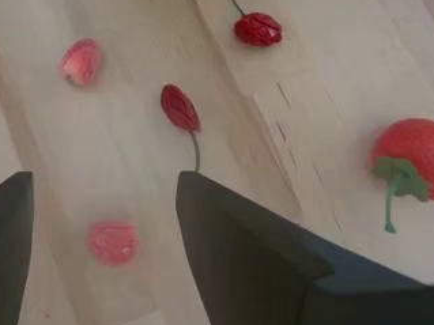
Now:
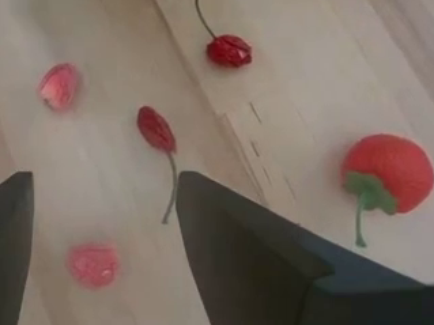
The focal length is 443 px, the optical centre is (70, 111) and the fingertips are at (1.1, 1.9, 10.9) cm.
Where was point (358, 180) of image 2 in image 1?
[389, 165]
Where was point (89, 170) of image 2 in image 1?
[110, 148]
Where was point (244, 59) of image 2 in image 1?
[274, 37]
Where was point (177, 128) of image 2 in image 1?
[201, 108]
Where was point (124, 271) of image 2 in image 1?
[143, 249]
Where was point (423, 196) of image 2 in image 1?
out of view
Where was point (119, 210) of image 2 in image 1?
[139, 189]
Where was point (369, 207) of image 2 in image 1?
[400, 193]
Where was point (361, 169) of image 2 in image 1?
[393, 154]
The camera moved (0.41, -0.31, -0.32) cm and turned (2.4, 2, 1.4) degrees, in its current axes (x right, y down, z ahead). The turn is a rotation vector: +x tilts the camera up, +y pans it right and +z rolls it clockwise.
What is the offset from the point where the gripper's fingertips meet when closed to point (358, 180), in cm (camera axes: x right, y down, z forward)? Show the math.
In image 1: (389, 165)
Lens distortion: small, but the point shifts too little to triangulate reliably
Depth by eye ~ 22.1 cm
Right of the camera ~ 14.6 cm
Down from the camera ~ 3.5 cm
From the fingertips = (right, down, depth) - fingertips = (14.6, 3.5, 22.1) - (1.1, 1.9, 10.9) = (13.5, 1.6, 11.2) cm
Between the fingers? no
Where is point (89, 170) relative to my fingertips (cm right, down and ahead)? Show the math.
In image 1: (110, 148)
Lens distortion: small
Corrected for the turn = (110, 148) rotated by (-2.4, -2, -1.4) degrees = (96, 166)
Disparity in x = 96 - 89 = 7 px, too small to triangulate
Depth by eye ~ 26.9 cm
Right of the camera = (x - centre x) * depth / focal length = (89 - 70) * 26.9 / 443 = 1.2 cm
Down from the camera = (y - centre y) * depth / focal length = (170 - 111) * 26.9 / 443 = 3.6 cm
From the fingertips = (right, down, depth) - fingertips = (1.2, 3.6, 26.9) - (1.1, 1.9, 10.9) = (0.1, 1.7, 16.0) cm
Between the fingers? no
